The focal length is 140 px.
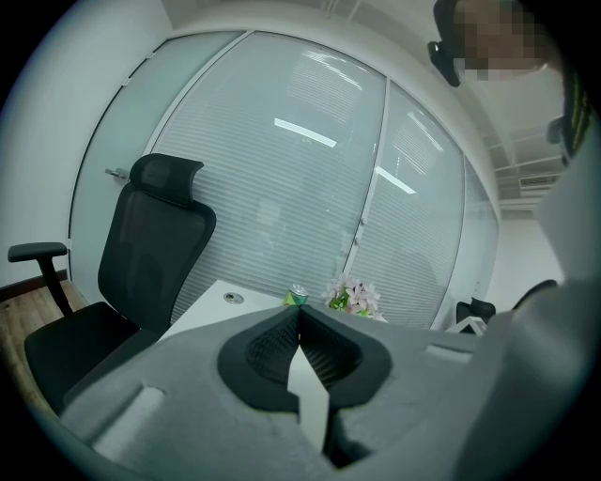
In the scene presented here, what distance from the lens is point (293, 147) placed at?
0.56 metres

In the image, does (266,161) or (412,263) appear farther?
(412,263)

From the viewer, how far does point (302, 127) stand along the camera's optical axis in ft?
1.83

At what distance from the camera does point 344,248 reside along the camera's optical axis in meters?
0.64

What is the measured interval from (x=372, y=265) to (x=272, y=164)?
67.5 centimetres

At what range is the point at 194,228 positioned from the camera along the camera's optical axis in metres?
0.40

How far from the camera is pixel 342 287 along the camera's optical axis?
39.6 centimetres

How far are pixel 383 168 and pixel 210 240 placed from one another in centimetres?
90.8

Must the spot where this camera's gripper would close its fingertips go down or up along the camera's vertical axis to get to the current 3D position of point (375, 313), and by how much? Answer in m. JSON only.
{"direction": "down", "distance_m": 0.162}

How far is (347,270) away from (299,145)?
61.3cm

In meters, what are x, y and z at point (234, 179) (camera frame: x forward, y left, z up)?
(0.530, 0.276, 0.242)

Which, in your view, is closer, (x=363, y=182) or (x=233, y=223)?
(x=233, y=223)

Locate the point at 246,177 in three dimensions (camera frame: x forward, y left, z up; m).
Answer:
(0.538, 0.226, 0.254)

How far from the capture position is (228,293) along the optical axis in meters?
0.43

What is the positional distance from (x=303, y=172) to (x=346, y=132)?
324mm

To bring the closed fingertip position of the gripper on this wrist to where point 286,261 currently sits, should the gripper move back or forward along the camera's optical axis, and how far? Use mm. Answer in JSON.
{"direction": "forward", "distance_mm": 489}

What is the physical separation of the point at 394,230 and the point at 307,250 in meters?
0.50

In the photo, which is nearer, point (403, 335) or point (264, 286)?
point (403, 335)

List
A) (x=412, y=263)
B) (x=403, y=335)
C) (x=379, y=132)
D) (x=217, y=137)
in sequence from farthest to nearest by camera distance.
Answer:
1. (x=412, y=263)
2. (x=379, y=132)
3. (x=217, y=137)
4. (x=403, y=335)

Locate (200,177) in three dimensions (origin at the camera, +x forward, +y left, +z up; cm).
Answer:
(50.0, 42.7, 26.0)

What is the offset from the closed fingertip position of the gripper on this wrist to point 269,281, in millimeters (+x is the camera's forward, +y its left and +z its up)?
(483, 143, -134)

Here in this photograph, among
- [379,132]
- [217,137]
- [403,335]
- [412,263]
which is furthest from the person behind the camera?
[412,263]

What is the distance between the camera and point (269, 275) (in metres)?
0.59

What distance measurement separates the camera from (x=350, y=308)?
342 mm

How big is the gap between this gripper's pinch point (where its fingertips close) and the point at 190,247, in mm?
456

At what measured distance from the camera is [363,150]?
2.035ft

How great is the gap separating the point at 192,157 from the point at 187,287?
1.902 ft
